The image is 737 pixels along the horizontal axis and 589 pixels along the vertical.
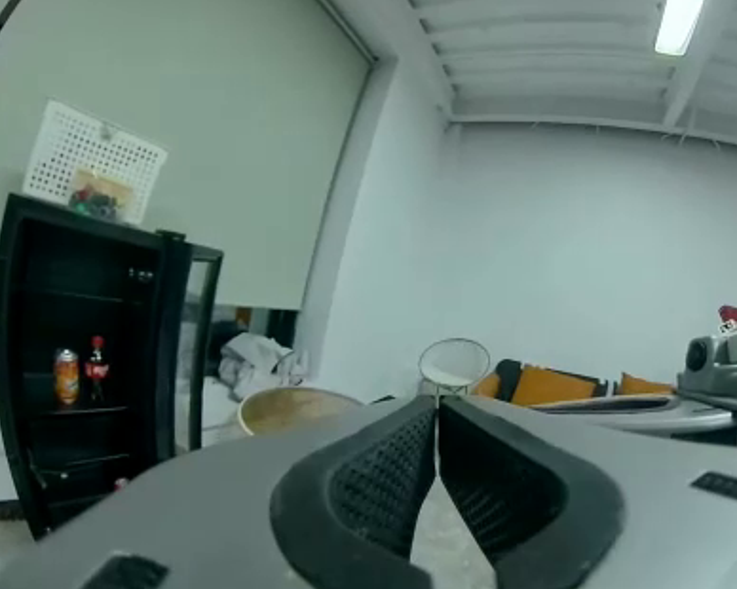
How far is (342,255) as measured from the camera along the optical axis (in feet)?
5.468

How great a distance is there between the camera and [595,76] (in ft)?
4.378

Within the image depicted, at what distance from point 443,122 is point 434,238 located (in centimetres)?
111.1

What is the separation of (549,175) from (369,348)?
200.5cm

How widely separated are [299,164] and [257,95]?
1.386 feet

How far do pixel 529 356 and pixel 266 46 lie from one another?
102.56 inches

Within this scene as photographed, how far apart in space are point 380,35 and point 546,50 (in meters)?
1.178

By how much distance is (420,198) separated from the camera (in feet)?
7.333

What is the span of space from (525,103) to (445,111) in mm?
727

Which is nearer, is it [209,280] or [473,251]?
[209,280]

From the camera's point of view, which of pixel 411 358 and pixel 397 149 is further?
pixel 411 358

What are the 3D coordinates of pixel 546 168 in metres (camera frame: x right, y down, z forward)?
(1.452, -1.048, 1.935)

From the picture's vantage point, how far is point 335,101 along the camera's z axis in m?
1.568

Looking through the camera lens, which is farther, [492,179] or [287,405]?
[492,179]

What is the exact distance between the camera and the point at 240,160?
1.251m

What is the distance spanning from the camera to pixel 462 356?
7.244 feet

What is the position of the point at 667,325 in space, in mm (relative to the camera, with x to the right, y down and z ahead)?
(2146, 320, 1415)

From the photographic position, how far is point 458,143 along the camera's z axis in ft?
7.733

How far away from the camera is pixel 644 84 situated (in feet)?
3.746

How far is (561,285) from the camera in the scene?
187.3 cm

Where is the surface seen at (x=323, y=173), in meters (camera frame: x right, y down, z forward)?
(-0.290, -0.719, 1.669)
